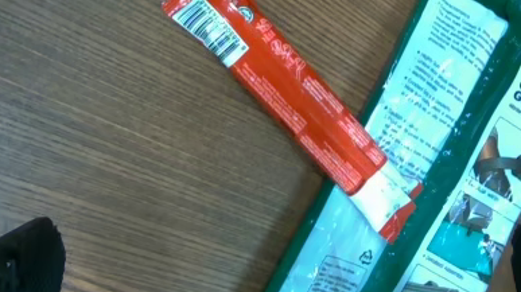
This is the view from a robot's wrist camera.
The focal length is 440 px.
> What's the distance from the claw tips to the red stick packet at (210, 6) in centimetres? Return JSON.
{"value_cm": 12}
